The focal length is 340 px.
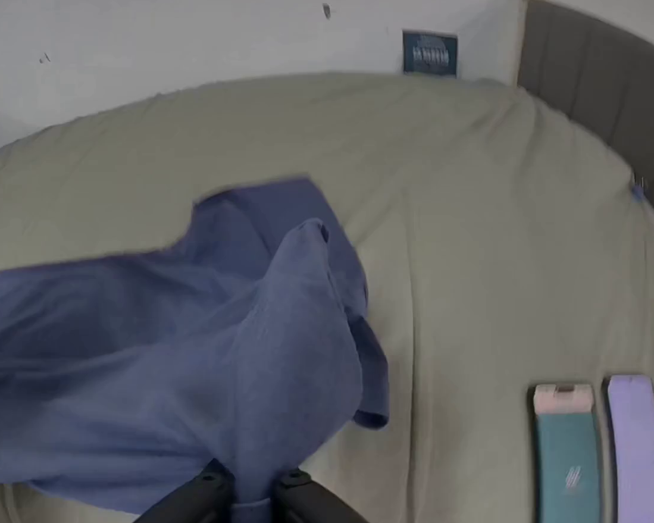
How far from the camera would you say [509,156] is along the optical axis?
515 mm

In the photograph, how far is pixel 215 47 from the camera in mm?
917

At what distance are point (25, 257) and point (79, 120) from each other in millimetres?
767

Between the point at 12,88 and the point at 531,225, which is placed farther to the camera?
the point at 12,88

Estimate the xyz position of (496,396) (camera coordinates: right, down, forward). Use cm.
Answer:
(15.2, 10.7, 25.7)

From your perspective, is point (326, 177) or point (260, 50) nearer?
point (326, 177)

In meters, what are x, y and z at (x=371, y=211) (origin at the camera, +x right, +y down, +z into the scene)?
(0.055, -0.061, 0.410)

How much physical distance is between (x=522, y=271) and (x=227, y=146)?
1.612 ft

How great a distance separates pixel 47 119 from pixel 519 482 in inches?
65.15

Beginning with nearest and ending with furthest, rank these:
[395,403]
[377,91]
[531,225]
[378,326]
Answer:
[395,403] → [378,326] → [531,225] → [377,91]

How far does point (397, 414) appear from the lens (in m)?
0.249

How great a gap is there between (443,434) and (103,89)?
1362 mm

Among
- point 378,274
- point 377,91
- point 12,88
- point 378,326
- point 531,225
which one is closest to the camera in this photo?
point 378,326

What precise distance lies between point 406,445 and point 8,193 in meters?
0.952

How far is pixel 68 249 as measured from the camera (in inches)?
15.34

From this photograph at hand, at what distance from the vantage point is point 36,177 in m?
0.594

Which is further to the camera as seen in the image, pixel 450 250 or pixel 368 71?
pixel 368 71

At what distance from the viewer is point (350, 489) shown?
20.8 cm

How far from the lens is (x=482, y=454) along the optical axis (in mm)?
224

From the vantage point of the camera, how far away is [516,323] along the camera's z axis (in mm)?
306

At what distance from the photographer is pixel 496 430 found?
0.237 meters

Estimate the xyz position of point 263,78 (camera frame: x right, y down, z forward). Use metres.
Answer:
(-0.160, -0.549, 0.912)

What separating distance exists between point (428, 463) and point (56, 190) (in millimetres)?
755
